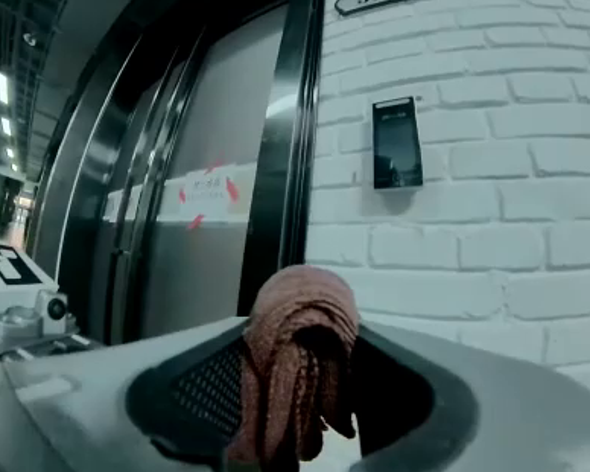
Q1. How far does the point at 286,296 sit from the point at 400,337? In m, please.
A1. 0.049 m

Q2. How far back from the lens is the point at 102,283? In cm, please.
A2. 124.6 cm

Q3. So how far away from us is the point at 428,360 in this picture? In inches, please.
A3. 2.6 in

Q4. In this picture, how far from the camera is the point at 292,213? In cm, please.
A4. 37.8 cm

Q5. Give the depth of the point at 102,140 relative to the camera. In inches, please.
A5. 58.8 in

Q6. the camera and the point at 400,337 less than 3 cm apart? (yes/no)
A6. No

